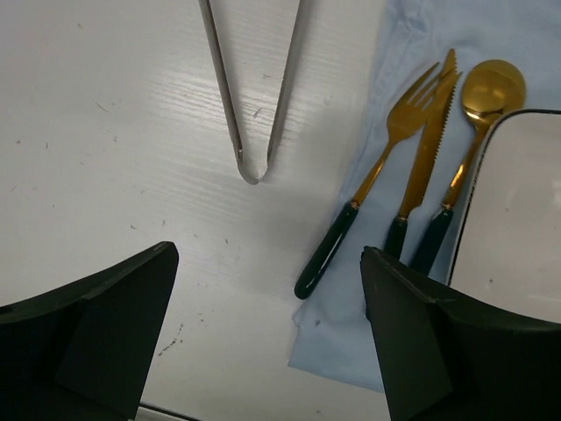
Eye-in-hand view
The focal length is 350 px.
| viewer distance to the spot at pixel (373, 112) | 0.229 m |
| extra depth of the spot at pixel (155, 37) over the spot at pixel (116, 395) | 0.141 m |
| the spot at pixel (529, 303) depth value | 0.241 m |
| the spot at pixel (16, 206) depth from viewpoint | 0.277 m |
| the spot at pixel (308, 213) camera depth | 0.257 m |
